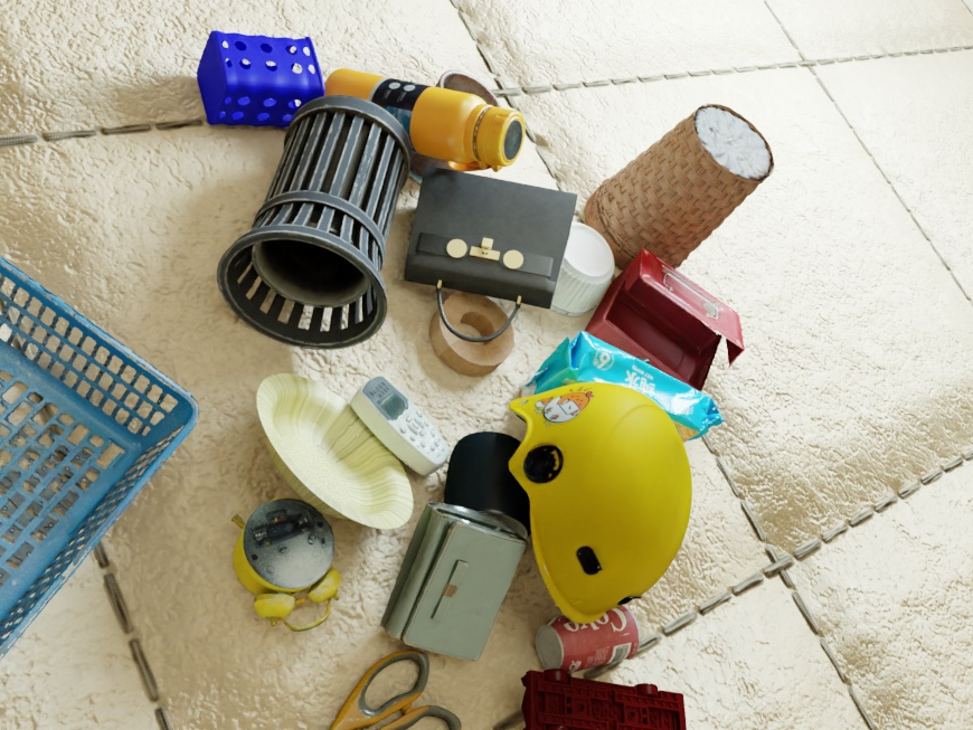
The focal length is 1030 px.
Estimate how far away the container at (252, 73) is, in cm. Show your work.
Edges: (197, 79), (323, 79)
True size parallel to the image plane ≈ 14.1 cm
Size in pixels = 323 − 197 = 126 px
Distance = focal length × true size ÷ size in pixels = 1030 × 14.1 ÷ 126 = 115.3 cm
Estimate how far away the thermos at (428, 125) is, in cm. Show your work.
Edges: (326, 78), (519, 153)
True size parallel to the image plane ≈ 23.0 cm
Size in pixels = √((519 − 326)² + (153 − 78)²) = 207 px
Distance = focal length × true size ÷ size in pixels = 1030 × 23.0 ÷ 207 = 114.4 cm
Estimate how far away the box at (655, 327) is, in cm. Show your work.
Edges: (609, 285), (735, 359)
True size parallel to the image plane ≈ 17.9 cm
Size in pixels = √((735 − 609)² + (359 − 285)²) = 146 px
Distance = focal length × true size ÷ size in pixels = 1030 × 17.9 ÷ 146 = 126.3 cm
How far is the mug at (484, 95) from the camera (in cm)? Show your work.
Edges: (454, 71), (419, 178)
True size parallel to the image plane ≈ 13.6 cm
Size in pixels = √((454 − 419)² + (178 − 71)²) = 113 px
Distance = focal length × true size ÷ size in pixels = 1030 × 13.6 ÷ 113 = 124.0 cm
